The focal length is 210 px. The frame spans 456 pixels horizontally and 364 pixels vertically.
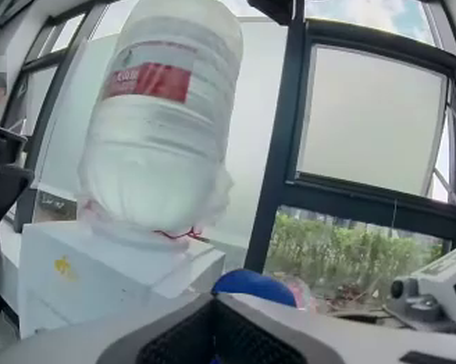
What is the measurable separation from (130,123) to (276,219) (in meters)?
0.705

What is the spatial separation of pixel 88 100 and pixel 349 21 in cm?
176.8

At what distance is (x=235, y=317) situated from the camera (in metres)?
0.085

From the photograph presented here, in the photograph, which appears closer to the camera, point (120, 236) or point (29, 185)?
point (120, 236)

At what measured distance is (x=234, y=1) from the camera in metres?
1.144

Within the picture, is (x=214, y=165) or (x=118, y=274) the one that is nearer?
(x=118, y=274)

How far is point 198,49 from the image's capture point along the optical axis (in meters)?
0.305

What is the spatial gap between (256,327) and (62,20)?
3.168 metres

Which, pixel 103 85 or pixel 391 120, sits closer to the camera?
pixel 103 85

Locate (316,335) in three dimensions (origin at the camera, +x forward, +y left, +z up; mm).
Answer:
(57, -30, -50)

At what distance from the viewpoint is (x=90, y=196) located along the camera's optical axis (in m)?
0.307

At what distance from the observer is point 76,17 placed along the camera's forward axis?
1613 millimetres

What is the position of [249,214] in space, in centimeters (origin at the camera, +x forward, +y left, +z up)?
(91.7, -9.6, -14.4)

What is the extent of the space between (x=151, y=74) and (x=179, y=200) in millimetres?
195

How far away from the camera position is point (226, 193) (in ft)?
1.251

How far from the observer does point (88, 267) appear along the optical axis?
8.32 inches

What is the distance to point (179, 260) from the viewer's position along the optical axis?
0.297 m
